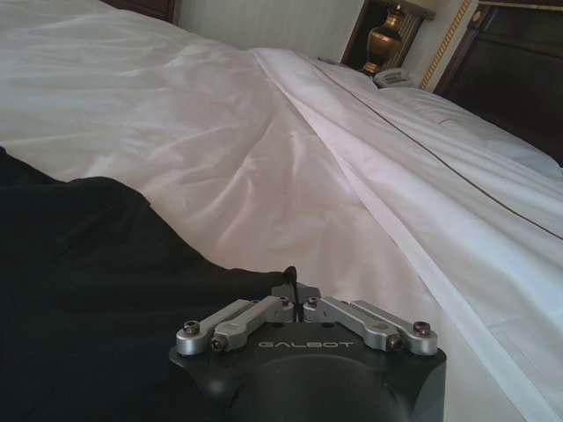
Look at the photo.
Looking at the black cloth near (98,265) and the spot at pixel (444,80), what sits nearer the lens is the black cloth near (98,265).
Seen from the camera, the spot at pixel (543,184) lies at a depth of 521 millimetres.
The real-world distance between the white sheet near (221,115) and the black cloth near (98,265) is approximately 435 millimetres.
